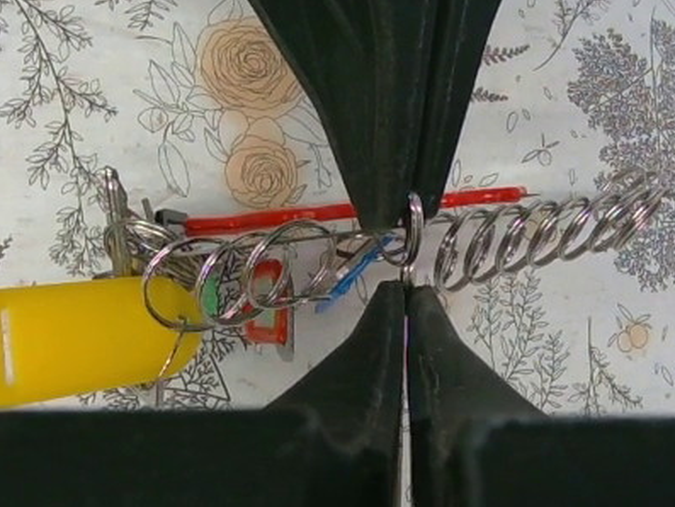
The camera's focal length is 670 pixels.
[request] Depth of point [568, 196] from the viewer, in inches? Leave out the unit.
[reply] 10.8
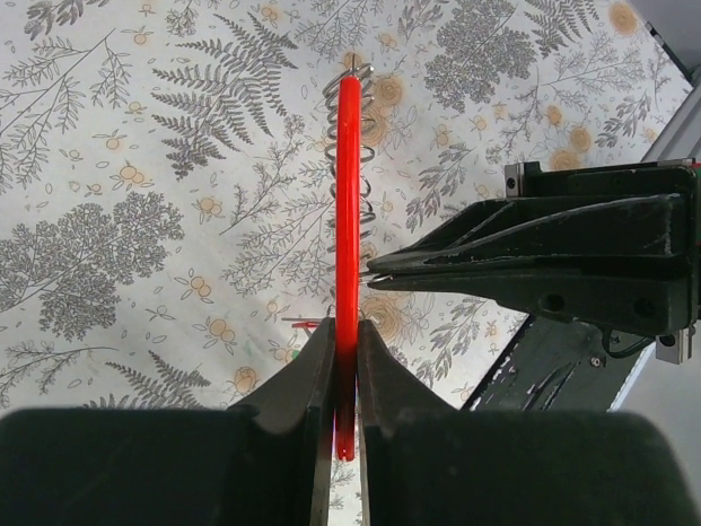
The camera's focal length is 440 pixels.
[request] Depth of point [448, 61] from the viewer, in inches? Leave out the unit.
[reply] 16.8
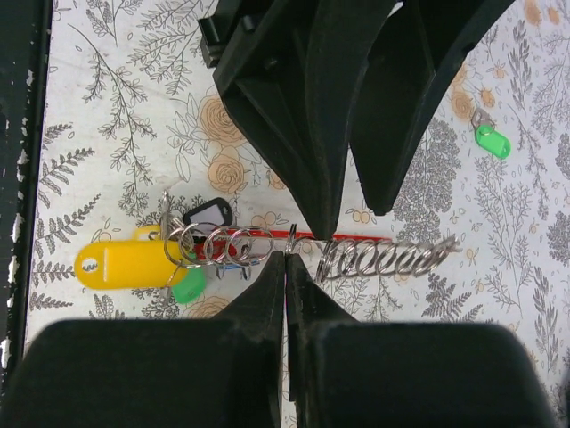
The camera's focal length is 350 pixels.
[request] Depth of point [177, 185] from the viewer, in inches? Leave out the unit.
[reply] 9.3
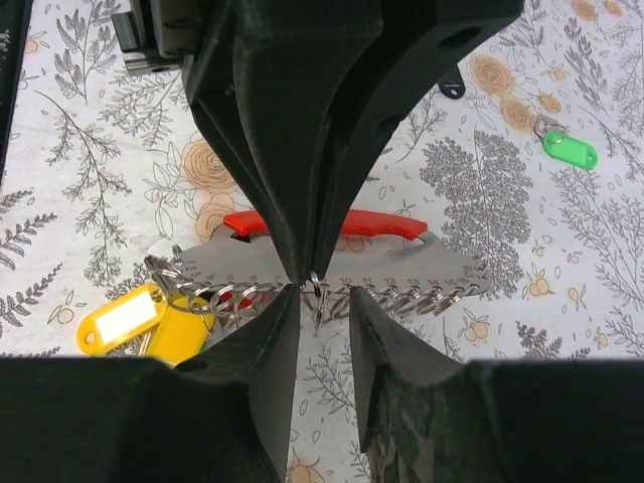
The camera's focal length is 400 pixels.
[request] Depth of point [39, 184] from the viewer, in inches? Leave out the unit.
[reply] 8.4
